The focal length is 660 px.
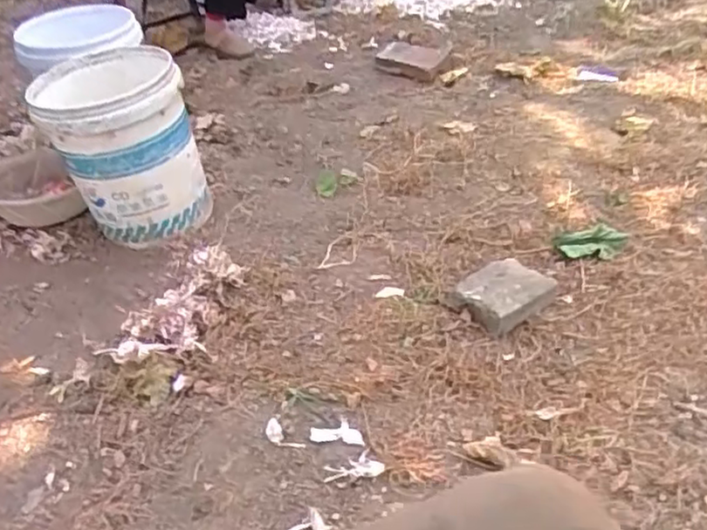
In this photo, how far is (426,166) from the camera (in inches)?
59.92

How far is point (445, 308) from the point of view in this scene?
4.045ft

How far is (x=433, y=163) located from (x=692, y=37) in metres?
1.186

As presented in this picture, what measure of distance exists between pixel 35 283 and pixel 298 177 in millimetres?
667

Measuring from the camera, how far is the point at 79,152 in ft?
4.300

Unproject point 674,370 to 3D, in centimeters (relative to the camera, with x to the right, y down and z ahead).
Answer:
(53.5, 17.5, 110.1)

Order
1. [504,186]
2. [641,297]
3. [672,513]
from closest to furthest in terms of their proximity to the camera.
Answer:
[672,513], [641,297], [504,186]

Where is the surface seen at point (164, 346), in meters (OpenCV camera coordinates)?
(-0.355, 0.153, 1.240)

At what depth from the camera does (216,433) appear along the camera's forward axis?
1091mm

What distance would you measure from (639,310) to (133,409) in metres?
0.918

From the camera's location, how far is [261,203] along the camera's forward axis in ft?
5.235

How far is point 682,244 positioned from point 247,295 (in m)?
0.882

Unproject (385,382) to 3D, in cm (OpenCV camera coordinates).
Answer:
(5.5, 20.2, 113.6)

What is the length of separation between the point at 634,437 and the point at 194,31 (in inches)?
81.33

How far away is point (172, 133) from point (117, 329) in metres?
0.409

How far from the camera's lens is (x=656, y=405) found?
1046 mm

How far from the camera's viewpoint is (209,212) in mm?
1514

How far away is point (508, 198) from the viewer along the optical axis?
1.524m

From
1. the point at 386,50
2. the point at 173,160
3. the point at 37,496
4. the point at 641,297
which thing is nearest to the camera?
the point at 37,496

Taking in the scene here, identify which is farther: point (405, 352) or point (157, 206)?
point (157, 206)

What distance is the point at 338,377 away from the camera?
1159 millimetres

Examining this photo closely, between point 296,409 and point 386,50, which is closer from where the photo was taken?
point 296,409

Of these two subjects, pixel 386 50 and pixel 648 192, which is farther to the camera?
pixel 386 50
